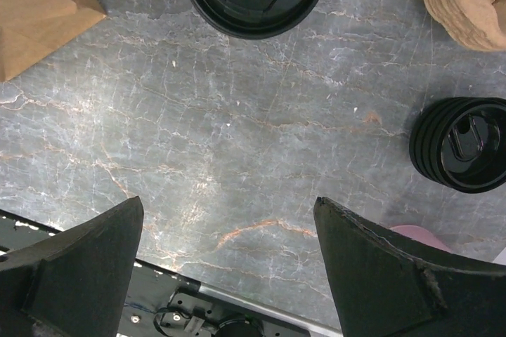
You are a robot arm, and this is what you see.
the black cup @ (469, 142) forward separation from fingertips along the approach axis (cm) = 12.4
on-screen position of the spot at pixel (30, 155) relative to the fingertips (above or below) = above
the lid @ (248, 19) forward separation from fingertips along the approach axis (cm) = 9.6
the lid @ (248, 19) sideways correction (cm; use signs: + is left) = -1.2
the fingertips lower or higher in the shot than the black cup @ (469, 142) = lower
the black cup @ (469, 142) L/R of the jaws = right
